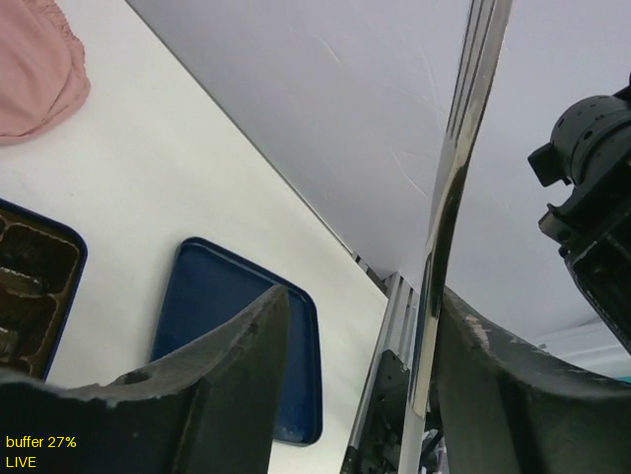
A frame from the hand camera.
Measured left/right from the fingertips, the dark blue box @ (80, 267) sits 187 mm left.
